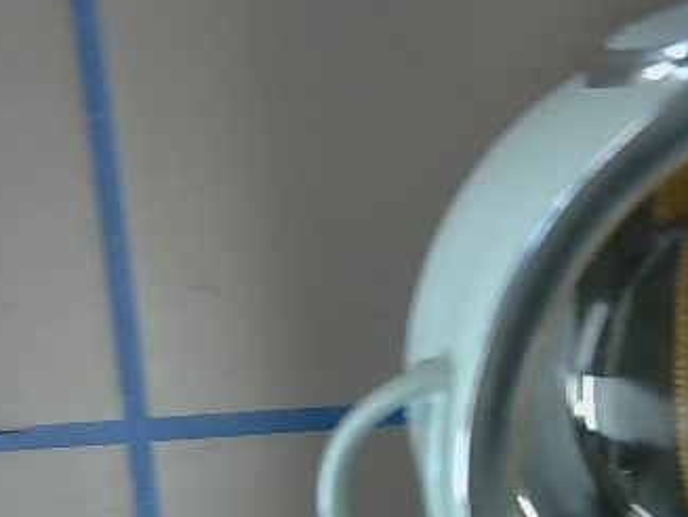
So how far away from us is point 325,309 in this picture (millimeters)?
377 millimeters
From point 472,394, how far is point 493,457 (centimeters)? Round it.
2 centimeters
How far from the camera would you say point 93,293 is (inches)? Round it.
15 inches
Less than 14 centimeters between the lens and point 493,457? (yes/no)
no
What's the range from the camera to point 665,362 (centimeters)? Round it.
35 centimeters
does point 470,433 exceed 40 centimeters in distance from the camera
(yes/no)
no
